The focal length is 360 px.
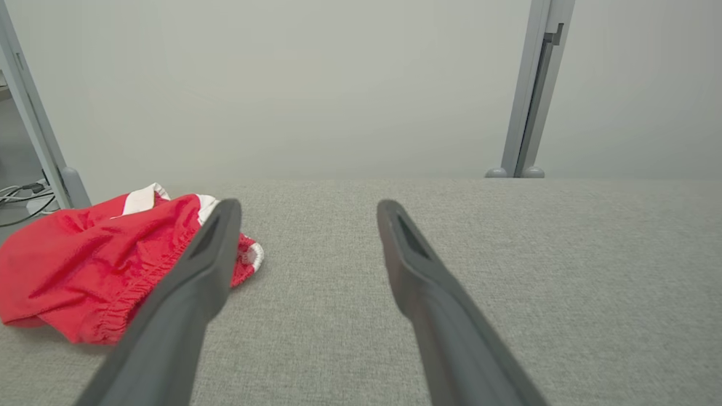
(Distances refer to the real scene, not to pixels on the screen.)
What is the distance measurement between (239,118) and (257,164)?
106mm

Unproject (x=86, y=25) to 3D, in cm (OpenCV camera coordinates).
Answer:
(-52.4, -34.1, 59.8)

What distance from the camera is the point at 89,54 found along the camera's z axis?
62.6cm

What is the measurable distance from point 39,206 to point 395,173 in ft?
3.839

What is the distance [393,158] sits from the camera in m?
0.726

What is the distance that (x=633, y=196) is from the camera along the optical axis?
39.6cm

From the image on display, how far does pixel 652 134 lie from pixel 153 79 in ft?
3.144

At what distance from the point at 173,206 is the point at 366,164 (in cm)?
49.3

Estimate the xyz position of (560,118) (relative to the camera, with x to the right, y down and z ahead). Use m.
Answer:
(0.365, -0.155, 0.685)

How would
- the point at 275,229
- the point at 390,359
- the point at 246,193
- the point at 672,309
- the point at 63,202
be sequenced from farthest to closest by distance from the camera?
the point at 63,202
the point at 246,193
the point at 275,229
the point at 672,309
the point at 390,359

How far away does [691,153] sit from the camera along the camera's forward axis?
710mm

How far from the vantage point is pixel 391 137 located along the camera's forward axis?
0.703 m

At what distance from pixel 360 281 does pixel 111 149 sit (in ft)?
2.476

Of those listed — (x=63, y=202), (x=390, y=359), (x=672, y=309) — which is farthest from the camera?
(x=63, y=202)

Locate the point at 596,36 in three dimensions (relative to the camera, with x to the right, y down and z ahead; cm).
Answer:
(39.0, -27.7, 61.0)

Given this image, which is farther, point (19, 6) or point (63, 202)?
point (63, 202)

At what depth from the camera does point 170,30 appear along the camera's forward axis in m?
0.605

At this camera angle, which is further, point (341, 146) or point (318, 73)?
point (341, 146)

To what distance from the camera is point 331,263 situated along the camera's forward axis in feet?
0.961

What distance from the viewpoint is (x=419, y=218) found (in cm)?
35.4

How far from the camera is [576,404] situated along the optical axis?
200 mm

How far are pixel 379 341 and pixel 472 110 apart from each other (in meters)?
0.549

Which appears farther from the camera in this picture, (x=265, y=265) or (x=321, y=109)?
(x=321, y=109)
